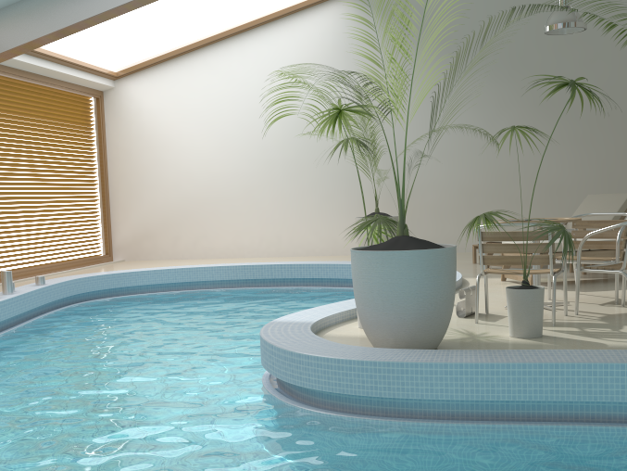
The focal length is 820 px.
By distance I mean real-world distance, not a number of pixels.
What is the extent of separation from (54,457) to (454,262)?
259 centimetres

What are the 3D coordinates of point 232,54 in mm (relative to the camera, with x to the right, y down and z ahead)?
(-1363, -3046, 13902)

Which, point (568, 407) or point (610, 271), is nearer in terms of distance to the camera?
point (568, 407)

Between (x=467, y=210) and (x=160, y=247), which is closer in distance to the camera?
(x=467, y=210)

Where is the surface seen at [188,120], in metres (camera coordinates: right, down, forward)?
(-2.15, -1.97, 14.12)

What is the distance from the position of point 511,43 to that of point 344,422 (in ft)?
32.3

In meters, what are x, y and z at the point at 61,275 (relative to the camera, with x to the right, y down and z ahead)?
(-3.69, 0.59, 11.83)

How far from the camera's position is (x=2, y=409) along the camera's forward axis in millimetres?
5004

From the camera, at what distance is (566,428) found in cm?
428

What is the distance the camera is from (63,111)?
13.4 meters

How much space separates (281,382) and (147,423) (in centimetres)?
106

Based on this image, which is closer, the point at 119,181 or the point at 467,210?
the point at 467,210

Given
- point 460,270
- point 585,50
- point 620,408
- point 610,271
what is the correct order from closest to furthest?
point 620,408, point 610,271, point 460,270, point 585,50

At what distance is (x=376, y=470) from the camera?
12.1 ft

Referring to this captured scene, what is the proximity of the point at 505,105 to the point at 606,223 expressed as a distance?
6.07 meters

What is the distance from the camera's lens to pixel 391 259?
492 cm

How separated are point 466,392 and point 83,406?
234 cm

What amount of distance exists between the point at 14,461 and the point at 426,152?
10268 mm

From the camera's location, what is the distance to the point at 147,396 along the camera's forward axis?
17.2 feet

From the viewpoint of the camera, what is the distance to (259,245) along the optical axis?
551 inches

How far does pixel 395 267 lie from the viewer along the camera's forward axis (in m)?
4.92

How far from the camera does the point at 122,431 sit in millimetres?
4431

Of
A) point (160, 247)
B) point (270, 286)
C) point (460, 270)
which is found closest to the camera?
point (460, 270)
